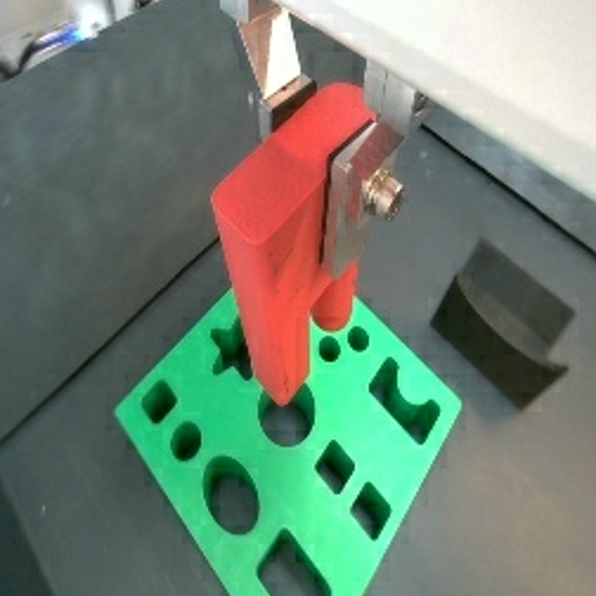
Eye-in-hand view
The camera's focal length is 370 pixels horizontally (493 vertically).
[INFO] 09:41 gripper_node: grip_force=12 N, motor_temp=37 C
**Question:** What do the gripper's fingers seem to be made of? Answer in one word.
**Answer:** Metal

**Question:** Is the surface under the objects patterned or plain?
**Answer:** It is a plain, dark grey surface.

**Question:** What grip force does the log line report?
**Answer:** The log line reports a grip force of 12 N.

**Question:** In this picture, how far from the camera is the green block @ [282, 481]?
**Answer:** 31.3 cm.

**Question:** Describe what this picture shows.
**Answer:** A gripper holds a red piece above a green board with cut-out holes of various shapes, with a dark curved block lying nearby.

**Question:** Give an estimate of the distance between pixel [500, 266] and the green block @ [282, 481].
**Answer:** 32.6 cm.

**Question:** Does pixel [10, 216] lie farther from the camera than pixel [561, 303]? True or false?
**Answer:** False.

